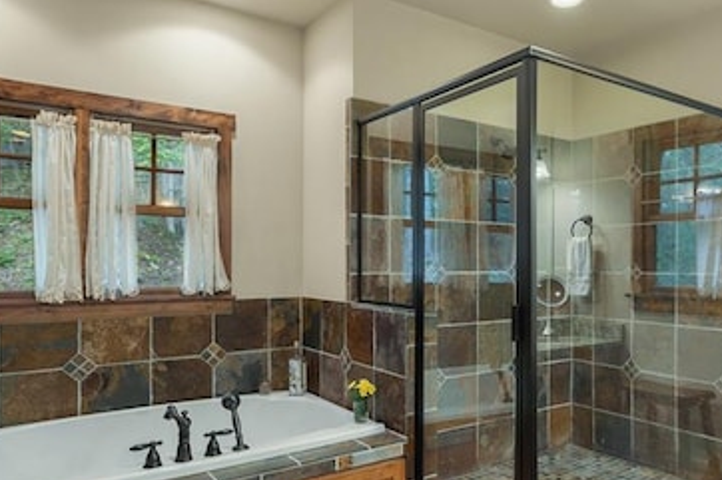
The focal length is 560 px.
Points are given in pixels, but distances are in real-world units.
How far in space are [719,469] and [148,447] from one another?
3.07 m

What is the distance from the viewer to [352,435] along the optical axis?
111 inches

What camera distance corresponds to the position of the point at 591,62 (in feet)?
12.8

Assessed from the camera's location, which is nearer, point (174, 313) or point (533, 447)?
point (533, 447)

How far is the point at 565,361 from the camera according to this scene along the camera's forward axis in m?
3.16

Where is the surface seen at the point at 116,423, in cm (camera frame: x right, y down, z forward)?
(-124, 97, 320)

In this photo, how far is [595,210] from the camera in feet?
11.2

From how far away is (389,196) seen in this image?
3095 mm

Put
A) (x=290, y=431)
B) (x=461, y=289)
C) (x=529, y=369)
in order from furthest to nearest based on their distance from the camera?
(x=290, y=431) → (x=461, y=289) → (x=529, y=369)

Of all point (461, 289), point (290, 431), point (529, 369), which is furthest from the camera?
point (290, 431)

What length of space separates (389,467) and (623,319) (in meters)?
1.73

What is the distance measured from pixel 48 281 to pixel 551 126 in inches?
104

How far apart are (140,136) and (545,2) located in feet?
7.91

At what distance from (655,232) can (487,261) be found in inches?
50.8

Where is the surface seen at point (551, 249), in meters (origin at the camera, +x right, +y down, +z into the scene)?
(0.96, 0.05, 2.67)

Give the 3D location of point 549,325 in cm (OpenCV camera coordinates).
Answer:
(95, 43, 268)

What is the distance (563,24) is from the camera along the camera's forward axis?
348cm

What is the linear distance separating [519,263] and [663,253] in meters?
1.49

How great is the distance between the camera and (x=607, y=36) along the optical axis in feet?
11.8

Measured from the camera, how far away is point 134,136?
3404 millimetres

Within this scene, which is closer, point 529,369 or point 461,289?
point 529,369

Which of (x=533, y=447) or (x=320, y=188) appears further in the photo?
(x=320, y=188)

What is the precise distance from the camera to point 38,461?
3.01m
